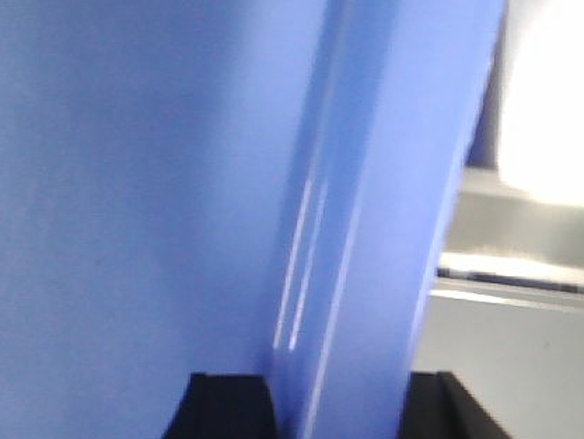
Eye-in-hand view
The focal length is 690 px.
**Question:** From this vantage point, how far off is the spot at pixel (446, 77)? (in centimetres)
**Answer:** 9.5 centimetres

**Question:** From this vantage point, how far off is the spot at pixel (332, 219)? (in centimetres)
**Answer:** 10.6 centimetres

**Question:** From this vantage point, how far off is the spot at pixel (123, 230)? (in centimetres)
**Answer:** 16.1 centimetres

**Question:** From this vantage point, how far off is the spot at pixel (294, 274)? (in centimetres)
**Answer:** 15.7 centimetres

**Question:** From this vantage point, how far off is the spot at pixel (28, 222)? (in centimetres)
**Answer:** 16.2 centimetres

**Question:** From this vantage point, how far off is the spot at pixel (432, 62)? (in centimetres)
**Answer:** 9.7 centimetres

